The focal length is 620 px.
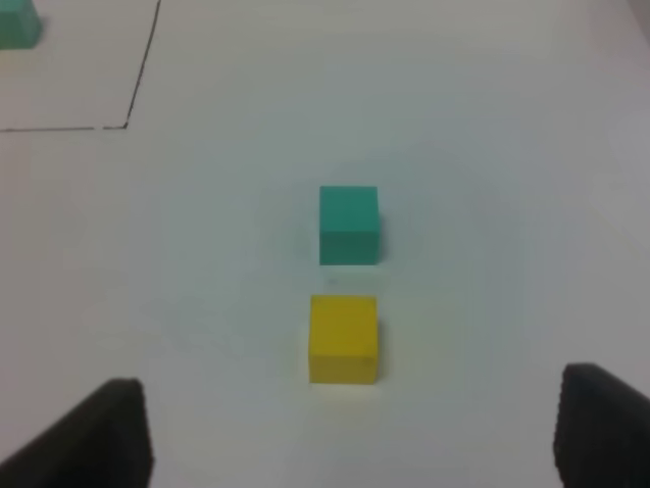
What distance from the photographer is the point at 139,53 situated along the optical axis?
585mm

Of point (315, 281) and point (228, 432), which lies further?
point (315, 281)

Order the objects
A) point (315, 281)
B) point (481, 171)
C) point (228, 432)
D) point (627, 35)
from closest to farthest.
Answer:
point (228, 432)
point (315, 281)
point (481, 171)
point (627, 35)

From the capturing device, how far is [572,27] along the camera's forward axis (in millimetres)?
625

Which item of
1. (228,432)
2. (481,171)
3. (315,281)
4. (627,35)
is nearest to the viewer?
(228,432)

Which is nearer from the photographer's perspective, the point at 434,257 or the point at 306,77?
the point at 434,257

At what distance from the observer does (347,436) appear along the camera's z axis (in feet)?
1.180

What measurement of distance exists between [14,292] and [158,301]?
0.096 meters

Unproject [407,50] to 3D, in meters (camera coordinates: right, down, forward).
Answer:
(0.079, -0.185, 0.596)

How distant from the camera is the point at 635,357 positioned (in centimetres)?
39.5

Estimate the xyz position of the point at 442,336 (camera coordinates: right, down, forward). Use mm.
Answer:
(76, 60, 402)

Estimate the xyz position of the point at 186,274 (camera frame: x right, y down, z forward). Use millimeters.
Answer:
(-96, 21, 429)

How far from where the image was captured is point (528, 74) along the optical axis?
0.577 meters

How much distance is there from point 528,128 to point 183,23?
0.344 meters

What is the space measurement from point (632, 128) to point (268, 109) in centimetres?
30.9

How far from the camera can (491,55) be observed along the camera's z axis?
59.3 centimetres

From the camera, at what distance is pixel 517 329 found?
0.406 metres

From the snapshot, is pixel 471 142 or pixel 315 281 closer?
pixel 315 281

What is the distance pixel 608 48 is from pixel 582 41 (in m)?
0.025

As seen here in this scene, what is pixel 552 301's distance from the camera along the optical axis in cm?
42.0

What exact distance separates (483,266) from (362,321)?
0.117 meters

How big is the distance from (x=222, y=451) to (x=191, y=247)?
151mm

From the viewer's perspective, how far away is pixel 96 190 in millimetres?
477
